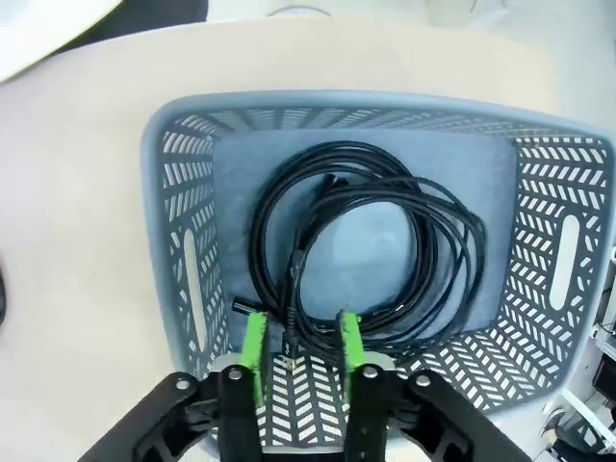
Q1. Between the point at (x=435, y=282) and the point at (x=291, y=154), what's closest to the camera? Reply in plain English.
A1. Checking the point at (x=435, y=282) against the point at (x=291, y=154), the one with less depth is the point at (x=291, y=154).

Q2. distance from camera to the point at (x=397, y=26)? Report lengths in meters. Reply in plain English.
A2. The estimated depth of the point at (x=397, y=26) from the camera is 0.250m.

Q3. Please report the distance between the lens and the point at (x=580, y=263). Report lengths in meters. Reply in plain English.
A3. The estimated depth of the point at (x=580, y=263) from the camera is 0.218m.

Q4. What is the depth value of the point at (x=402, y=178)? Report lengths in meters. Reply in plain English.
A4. Measured from the camera, the point at (x=402, y=178) is 0.268m away.

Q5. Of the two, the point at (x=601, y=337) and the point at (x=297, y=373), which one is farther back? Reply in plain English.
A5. For the point at (x=601, y=337) versus the point at (x=297, y=373), the deeper object is the point at (x=601, y=337).

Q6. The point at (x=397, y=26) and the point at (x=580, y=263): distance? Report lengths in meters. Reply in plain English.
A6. The 3D distance between the point at (x=397, y=26) and the point at (x=580, y=263) comes to 0.247m.

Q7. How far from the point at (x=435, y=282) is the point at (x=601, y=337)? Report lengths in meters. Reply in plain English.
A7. The straight-line distance between the point at (x=601, y=337) and the point at (x=435, y=282) is 1.858m.

